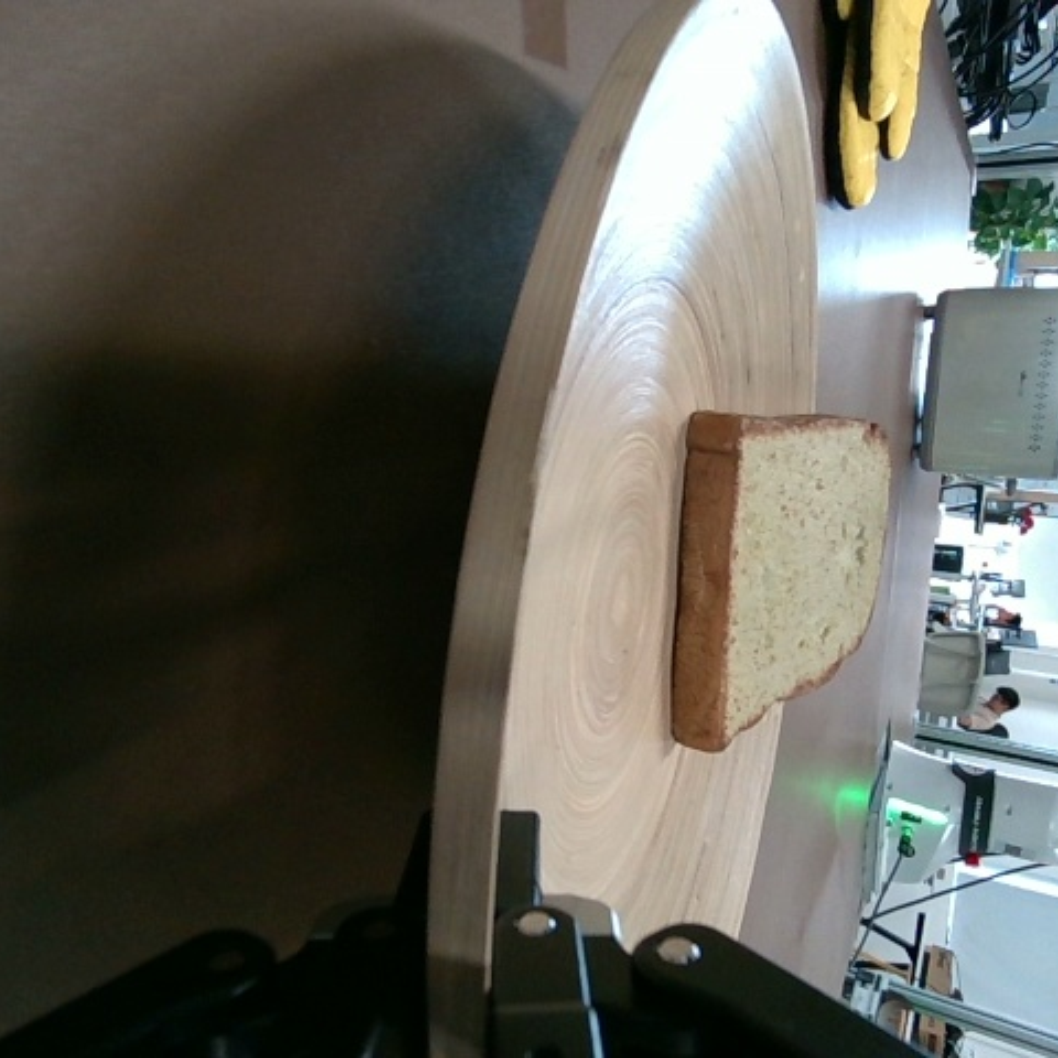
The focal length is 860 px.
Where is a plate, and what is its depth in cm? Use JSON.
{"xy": [640, 441], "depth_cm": 22.6}
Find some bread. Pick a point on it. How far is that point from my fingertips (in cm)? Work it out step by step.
Where the fingertips would meet: pixel (480, 861), depth ≈ 16.4 cm
Bread: pixel (794, 563), depth ≈ 29.8 cm
Forward = object depth − fingertip depth = 29.8 − 16.4 = 13.4 cm
Right of the fingertips ≈ 10.1 cm
Down from the fingertips ≈ -5.4 cm
Total distance = √(forward² + right² + down²) = √(13.4² + 10.1² + (-5.4)²) = 17.6 cm
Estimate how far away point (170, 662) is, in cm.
13.6
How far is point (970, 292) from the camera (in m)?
1.09
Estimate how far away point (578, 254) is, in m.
0.12
